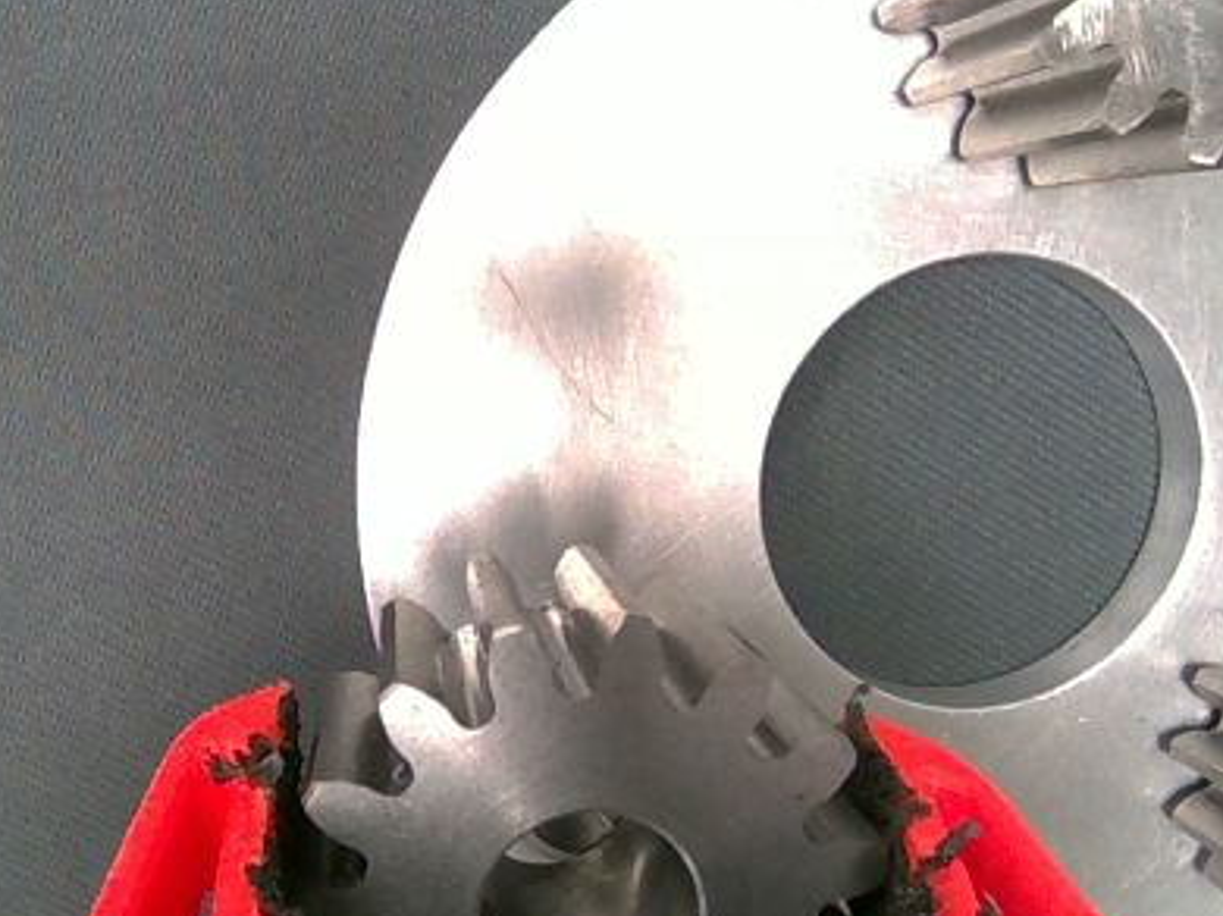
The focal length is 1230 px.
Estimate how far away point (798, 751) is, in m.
0.082
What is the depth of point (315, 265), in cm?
13.8
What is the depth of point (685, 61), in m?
0.133
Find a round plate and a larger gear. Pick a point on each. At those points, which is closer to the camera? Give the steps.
Round plate: pixel (694, 170), depth ≈ 13.5 cm
Larger gear: pixel (547, 719), depth ≈ 8.1 cm
Comparison: 8.1 < 13.5
Answer: larger gear
